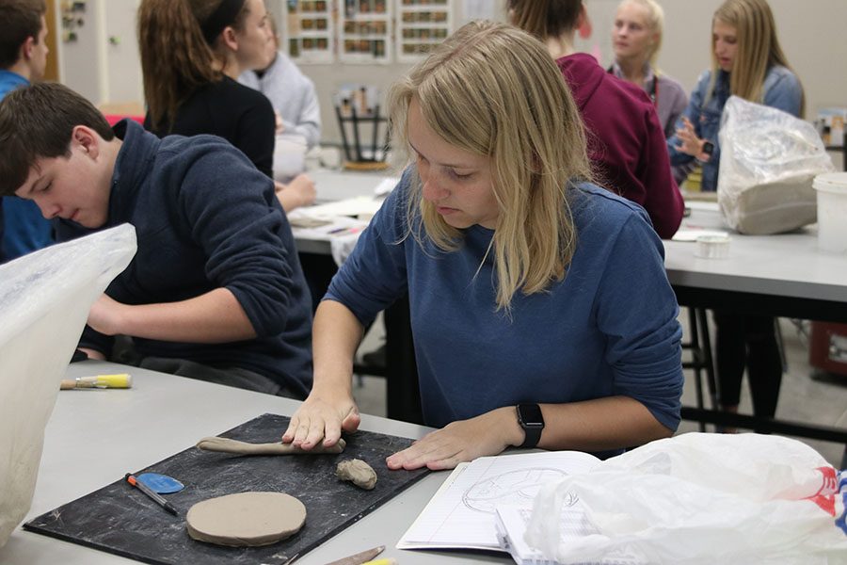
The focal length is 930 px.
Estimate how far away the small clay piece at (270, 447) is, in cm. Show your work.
Edges: (196, 445), (345, 447)
Actual size across the view ≈ 19.7 cm
Size in the image = √((345 - 196)² + (447 - 445)²) = 149 px
Depth = focal length · actual size / size in the image = 930 · 19.7 / 149 = 123.0 cm
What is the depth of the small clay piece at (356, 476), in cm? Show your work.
Edges: (337, 464), (377, 480)
Actual size across the view ≈ 5.3 cm
Size in the image = √((377 - 337)² + (480 - 464)²) = 43 px
Depth = focal length · actual size / size in the image = 930 · 5.3 / 43 = 114.6 cm
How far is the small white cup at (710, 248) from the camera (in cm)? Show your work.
Edges: (696, 246), (729, 246)
Actual size across the view ≈ 8.1 cm
Size in the image = 729 - 696 = 33 px
Depth = focal length · actual size / size in the image = 930 · 8.1 / 33 = 228.3 cm
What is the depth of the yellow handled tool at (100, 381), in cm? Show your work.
Edges: (61, 382), (131, 381)
Actual size across the view ≈ 11.5 cm
Size in the image = √((131 - 61)² + (382 - 381)²) = 70 px
Depth = focal length · actual size / size in the image = 930 · 11.5 / 70 = 152.8 cm
